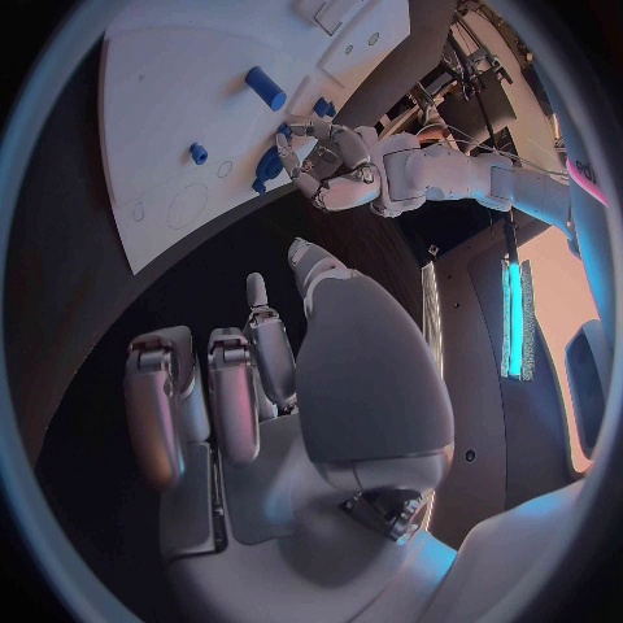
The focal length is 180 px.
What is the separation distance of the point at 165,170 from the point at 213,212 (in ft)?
0.441

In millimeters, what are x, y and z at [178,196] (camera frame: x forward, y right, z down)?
(152, -146, -105)

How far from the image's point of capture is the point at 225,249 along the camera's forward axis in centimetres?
35.2

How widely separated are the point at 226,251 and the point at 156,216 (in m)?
0.217

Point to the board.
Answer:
[169,118]

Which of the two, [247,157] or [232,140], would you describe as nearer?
[232,140]

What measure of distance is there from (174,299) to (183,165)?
8.11 inches

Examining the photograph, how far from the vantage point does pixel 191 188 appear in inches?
6.38

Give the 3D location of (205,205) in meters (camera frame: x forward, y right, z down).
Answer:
(0.212, -0.146, -0.123)

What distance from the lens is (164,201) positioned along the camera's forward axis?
137 millimetres

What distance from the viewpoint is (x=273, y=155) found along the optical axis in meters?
0.234

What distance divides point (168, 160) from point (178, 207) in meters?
0.065

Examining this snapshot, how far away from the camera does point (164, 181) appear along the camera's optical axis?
0.119 meters

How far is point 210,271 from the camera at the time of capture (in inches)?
12.82

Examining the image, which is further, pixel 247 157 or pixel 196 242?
pixel 196 242

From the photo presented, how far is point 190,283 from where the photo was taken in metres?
0.290

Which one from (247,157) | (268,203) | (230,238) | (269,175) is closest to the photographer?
(247,157)

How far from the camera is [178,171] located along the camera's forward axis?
0.127 metres
